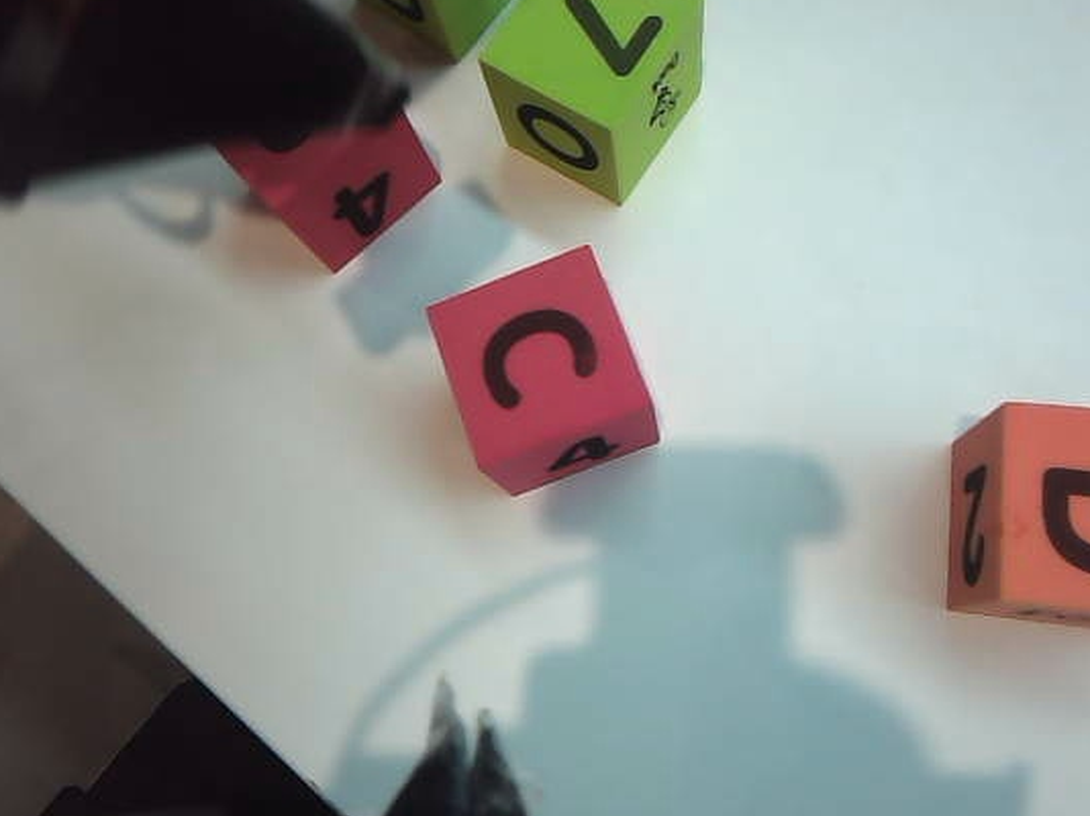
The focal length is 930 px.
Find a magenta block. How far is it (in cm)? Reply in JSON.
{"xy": [554, 402], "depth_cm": 25.1}
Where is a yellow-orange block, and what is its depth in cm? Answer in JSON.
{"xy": [1070, 498], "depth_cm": 22.5}
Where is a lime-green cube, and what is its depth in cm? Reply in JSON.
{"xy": [590, 66], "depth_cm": 27.5}
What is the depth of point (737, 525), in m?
0.284
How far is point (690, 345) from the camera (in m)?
0.301
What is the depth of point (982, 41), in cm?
31.4
